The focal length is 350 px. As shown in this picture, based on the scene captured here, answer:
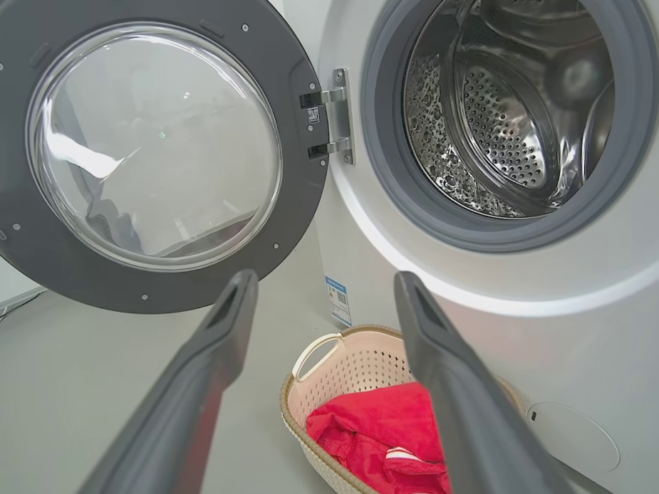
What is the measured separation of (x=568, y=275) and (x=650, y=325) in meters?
0.082

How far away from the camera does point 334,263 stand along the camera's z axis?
0.644 m

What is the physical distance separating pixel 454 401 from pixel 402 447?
1.495 feet

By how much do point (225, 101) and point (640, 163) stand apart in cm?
41.5

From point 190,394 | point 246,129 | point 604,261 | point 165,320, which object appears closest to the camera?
point 190,394

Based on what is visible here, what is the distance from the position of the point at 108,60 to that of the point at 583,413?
65.4cm

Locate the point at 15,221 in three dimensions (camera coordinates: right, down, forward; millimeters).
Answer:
(-342, -29, 360)

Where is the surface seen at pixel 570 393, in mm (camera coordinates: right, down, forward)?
(282, 171, 404)

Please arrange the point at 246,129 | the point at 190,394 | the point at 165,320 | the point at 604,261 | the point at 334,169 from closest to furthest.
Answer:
the point at 190,394, the point at 604,261, the point at 246,129, the point at 334,169, the point at 165,320

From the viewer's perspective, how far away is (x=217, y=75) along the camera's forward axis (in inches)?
16.22

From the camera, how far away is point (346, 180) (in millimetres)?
558

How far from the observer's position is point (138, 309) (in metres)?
0.448

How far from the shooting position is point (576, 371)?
390 millimetres

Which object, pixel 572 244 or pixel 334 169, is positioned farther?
pixel 334 169

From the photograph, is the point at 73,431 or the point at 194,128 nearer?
the point at 194,128

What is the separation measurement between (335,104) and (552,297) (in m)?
0.364

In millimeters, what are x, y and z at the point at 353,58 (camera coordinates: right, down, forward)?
(29, -245, 476)

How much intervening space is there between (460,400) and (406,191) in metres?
0.438

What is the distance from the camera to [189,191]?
1.418 feet

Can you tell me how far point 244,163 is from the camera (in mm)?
454

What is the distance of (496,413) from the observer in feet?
0.215

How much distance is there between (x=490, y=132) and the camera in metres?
0.646

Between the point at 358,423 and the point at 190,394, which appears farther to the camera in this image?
the point at 358,423
